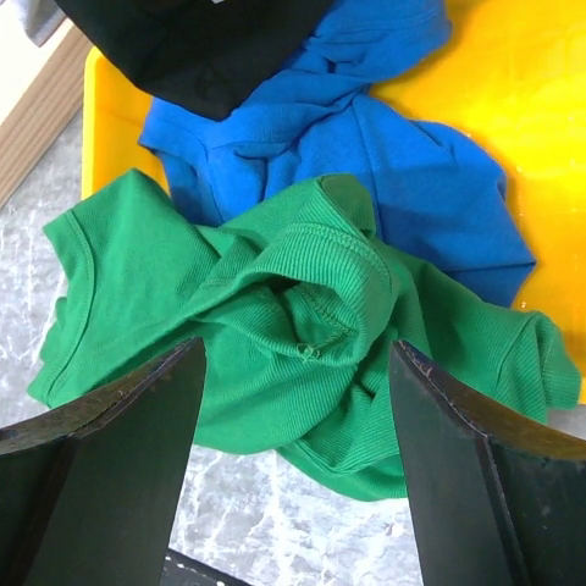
Which one is closer to the fingertips here, the fabric @ [297, 299] or the blue garment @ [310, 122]? Answer: the fabric
Should the hand be moved left or right to match up with the yellow tray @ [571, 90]? Answer: right
Approach-axis distance from fingertips to the yellow tray, please. Answer: 18.0 cm
